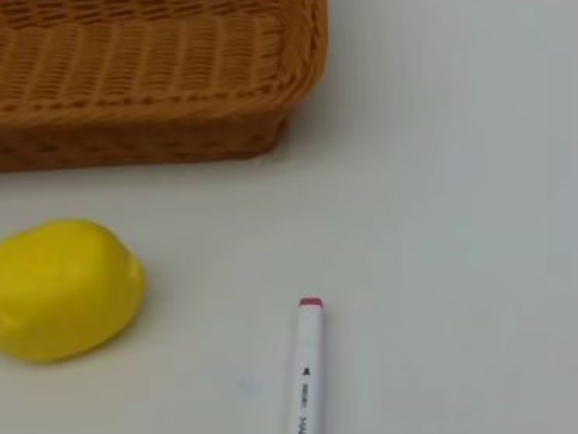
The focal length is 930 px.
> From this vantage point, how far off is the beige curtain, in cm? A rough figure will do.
I don't see the beige curtain anywhere in the frame.
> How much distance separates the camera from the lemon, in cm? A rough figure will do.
43 cm
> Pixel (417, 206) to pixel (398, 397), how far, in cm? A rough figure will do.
12 cm
